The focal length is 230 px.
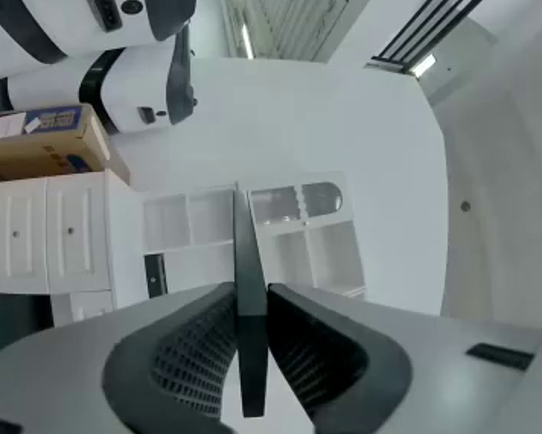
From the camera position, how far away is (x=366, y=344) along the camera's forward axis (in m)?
0.058

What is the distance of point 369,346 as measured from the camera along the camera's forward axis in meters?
0.057

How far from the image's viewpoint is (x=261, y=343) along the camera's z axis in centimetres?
10.1

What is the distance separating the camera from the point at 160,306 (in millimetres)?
78

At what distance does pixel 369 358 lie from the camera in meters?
0.053

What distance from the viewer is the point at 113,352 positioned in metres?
0.051

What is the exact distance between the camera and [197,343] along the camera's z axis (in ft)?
0.249

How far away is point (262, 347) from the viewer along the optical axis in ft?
0.332
